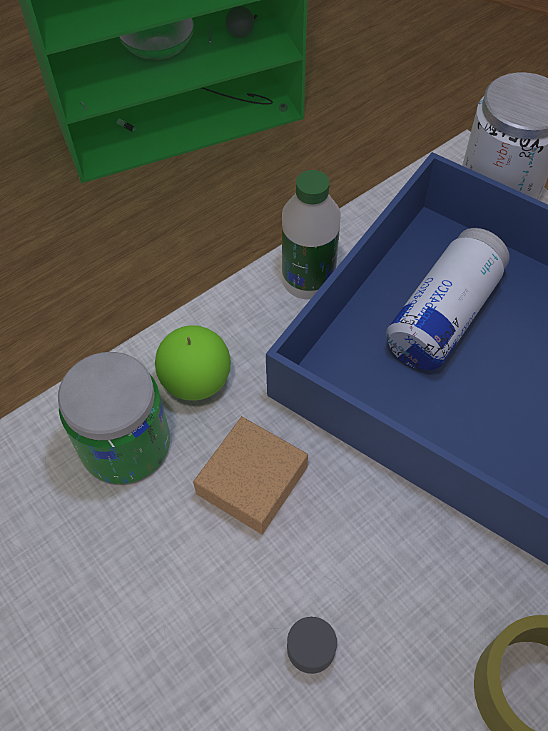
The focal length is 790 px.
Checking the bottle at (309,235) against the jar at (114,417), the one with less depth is the jar.
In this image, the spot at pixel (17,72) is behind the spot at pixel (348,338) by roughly one hundred twenty-seven centimetres.
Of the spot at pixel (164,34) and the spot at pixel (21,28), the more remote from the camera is the spot at pixel (21,28).
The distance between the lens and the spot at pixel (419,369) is seventy-seven centimetres.
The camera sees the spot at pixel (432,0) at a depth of two hundred twenty centimetres.
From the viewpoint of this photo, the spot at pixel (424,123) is one hundred ninety-five centimetres away.
